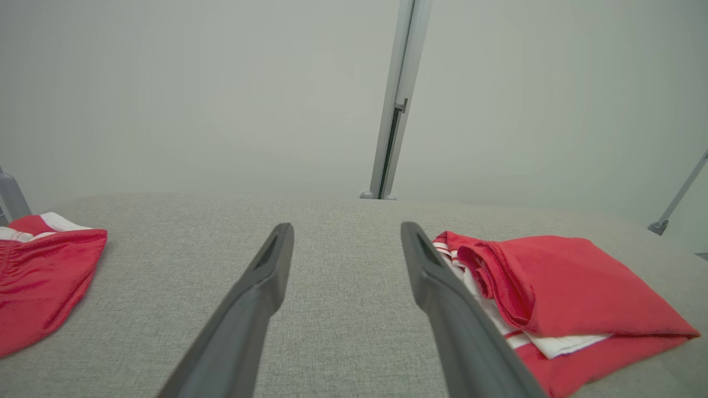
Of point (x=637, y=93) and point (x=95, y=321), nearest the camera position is point (x=95, y=321).
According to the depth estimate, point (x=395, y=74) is 66.1 cm from the camera.
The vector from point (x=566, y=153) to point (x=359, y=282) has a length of 86.3 cm.
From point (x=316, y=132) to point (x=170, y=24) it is 38.0 cm.
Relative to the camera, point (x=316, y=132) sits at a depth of 70.2 cm.
